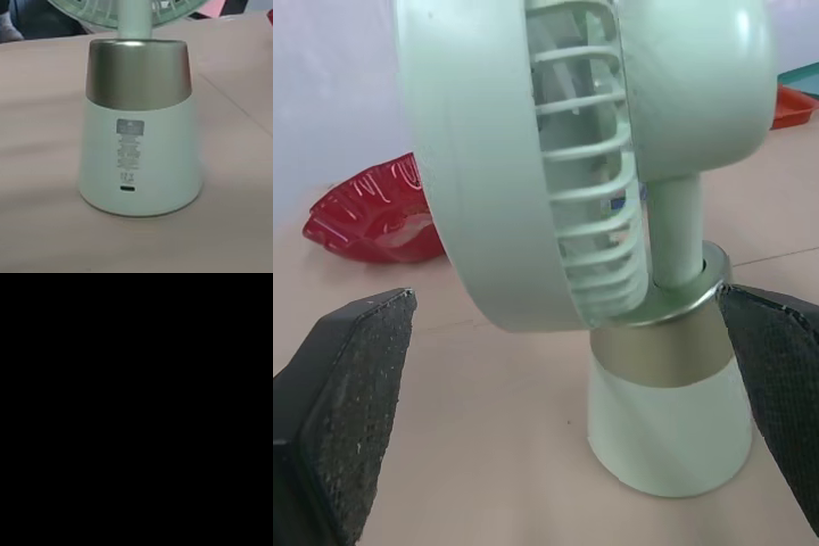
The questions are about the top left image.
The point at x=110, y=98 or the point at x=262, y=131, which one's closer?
the point at x=110, y=98
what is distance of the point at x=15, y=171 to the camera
14.6 in
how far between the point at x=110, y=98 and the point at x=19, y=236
3.8 in
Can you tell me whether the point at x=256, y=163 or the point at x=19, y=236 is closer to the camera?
the point at x=19, y=236
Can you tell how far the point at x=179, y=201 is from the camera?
12.8 in
